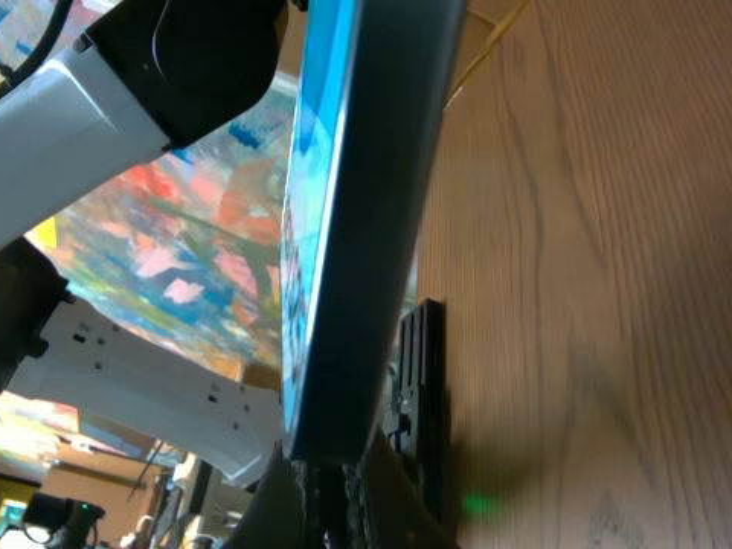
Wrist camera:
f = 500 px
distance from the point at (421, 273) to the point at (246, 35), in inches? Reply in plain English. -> The real-world distance between the point at (421, 273) and the point at (246, 35) is approximately 19.5 in.
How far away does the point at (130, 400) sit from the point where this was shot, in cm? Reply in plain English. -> The z-distance from the camera to the point at (130, 400) is 34.9 cm.
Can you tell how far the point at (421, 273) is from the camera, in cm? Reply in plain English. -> The depth of the point at (421, 273) is 65.0 cm.
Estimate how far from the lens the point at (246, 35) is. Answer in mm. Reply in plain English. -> The camera sees the point at (246, 35) at a depth of 177 mm.
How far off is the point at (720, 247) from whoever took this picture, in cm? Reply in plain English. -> The distance from the camera to the point at (720, 247) is 30.0 cm.
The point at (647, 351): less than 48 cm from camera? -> yes
